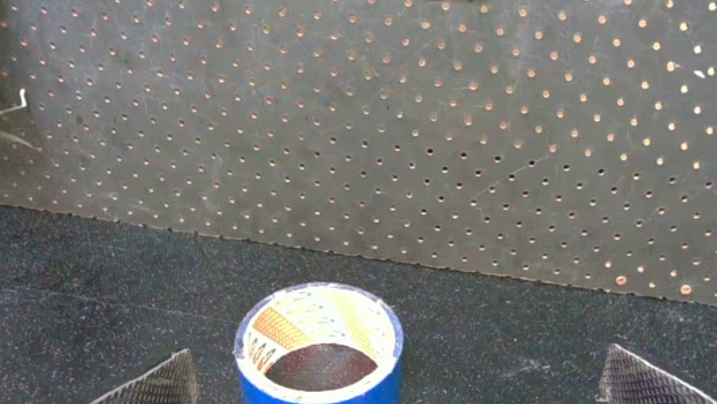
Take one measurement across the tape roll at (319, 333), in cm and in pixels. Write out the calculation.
Real span ≈ 8.1 cm
Edges: (238, 368), (400, 368)
Span in pixels = 400 − 238 = 162 px
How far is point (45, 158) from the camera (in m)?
0.396
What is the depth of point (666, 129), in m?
0.307
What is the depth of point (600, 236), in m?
0.349
